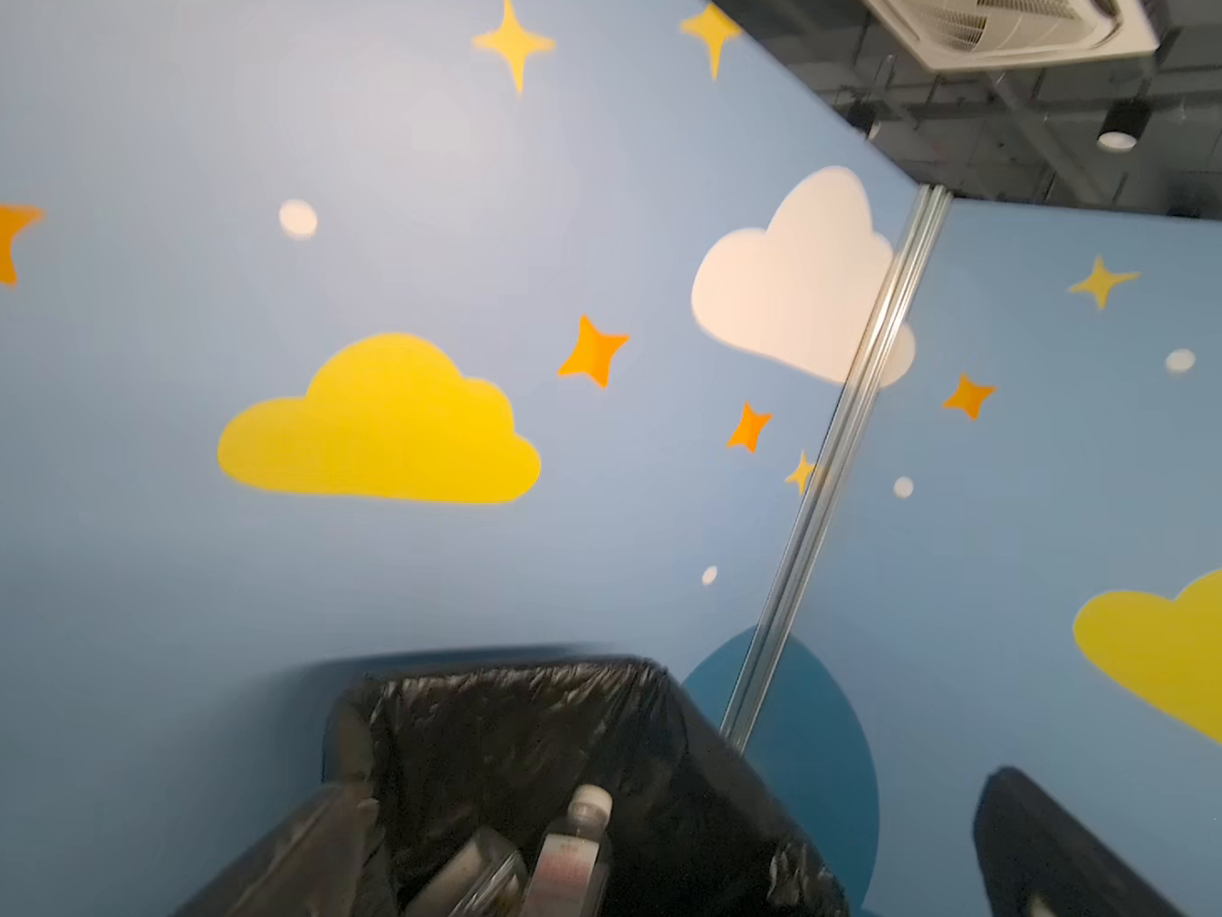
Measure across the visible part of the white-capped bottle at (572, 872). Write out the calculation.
True size ≈ 5.4 cm
Edge pixels: (536, 861), (605, 883)
Apparent size = √((605 − 536)² + (883 − 861)²) = 72 px
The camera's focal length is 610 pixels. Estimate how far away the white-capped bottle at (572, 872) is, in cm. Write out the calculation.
Depth = focal length × true size / apparent size = 610 × 5.4 / 72 = 45.8 cm
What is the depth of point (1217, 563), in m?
0.558
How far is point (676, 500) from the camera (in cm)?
68.1
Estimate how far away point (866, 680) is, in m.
0.794
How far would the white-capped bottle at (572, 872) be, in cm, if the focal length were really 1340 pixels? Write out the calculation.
Depth = focal length × true size / apparent size = 1340 × 5.4 / 72 = 100.5 cm
